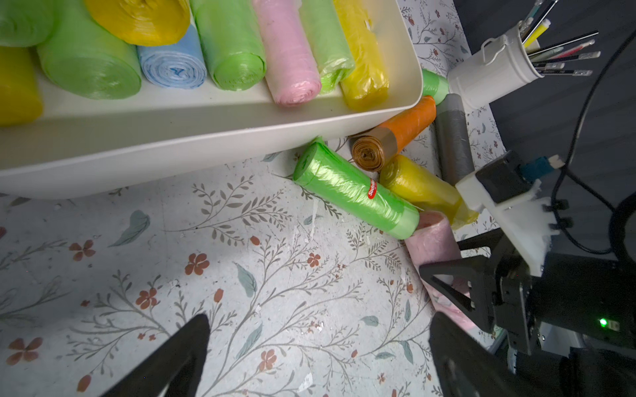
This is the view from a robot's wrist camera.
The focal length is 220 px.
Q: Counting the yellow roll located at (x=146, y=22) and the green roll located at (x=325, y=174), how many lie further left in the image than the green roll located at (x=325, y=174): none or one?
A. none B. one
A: B
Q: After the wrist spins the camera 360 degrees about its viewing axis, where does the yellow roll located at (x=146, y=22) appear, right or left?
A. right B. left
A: B
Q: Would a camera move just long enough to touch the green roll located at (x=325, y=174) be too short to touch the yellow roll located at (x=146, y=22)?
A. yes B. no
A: B
